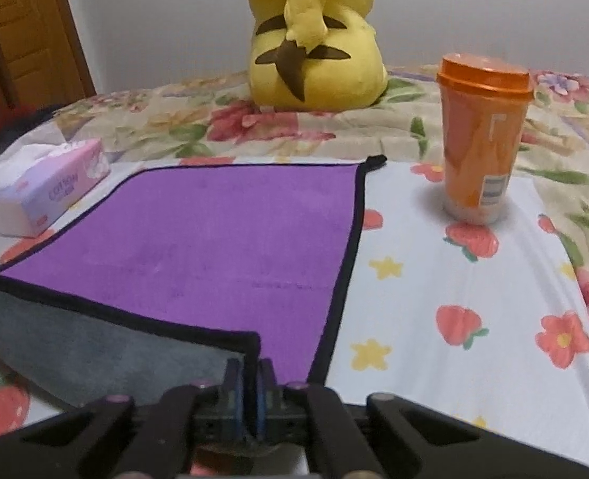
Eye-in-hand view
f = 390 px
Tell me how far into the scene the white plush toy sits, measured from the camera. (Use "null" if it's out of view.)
null
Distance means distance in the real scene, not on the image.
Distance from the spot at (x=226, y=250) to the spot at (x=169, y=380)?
Around 165mm.
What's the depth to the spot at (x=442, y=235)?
Around 302mm.
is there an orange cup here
Yes.
